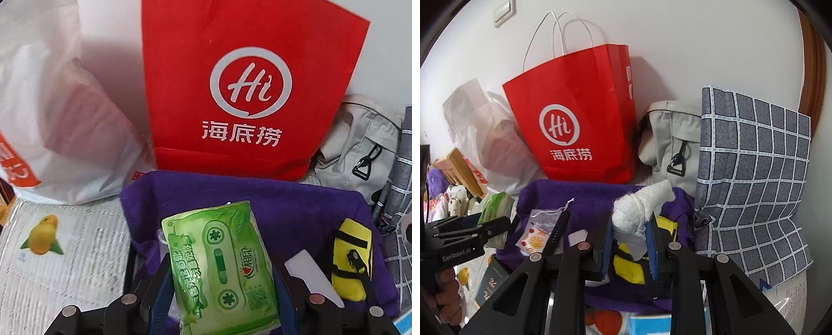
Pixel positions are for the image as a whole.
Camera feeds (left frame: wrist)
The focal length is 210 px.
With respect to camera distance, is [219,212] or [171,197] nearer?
[219,212]

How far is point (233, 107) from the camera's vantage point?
228 mm

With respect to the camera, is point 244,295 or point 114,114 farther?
point 114,114

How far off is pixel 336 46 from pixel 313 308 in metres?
0.229

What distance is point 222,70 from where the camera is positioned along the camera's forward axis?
19.8 centimetres

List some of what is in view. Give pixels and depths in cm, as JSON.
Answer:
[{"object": "red paper bag", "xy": [246, 79], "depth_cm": 20.2}, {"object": "open bin", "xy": [294, 202], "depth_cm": 28.1}, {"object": "green tissue pack", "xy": [222, 282], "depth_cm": 9.0}]

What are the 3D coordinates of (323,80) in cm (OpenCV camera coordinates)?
(12.4, -10.2, 19.1)

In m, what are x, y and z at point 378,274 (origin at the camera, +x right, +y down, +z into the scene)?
(0.237, 0.136, 0.188)

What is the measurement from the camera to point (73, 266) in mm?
205

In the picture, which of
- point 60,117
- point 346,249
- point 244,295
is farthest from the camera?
point 346,249

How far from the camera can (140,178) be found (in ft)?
0.851

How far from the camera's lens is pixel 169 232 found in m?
0.111

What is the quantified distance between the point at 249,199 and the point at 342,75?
200 millimetres

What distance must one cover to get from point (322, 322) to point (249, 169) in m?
0.248

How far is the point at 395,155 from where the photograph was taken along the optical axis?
0.227 m

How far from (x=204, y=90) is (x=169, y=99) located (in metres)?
0.040

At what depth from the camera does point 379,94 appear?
29.9cm

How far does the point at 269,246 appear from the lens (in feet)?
0.793
